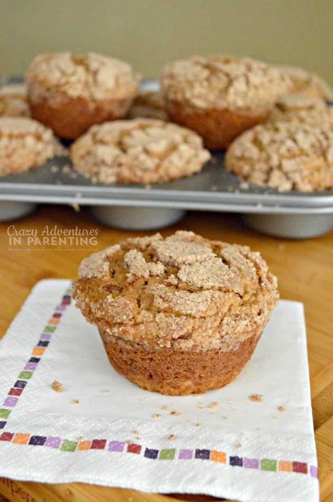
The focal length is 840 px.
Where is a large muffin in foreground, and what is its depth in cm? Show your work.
Pixel: (176, 308)
Edge pixels: (73, 296), (268, 318)
Size in pixels = √((268 − 73)² + (318 − 296)²) = 196 px
Physical size ≈ 8.4 cm
Depth = focal length × physical size ÷ size in pixels = 840 × 8.4 ÷ 196 = 36.0 cm
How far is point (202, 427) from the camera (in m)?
0.347
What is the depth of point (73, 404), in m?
0.358
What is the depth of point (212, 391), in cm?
37.2
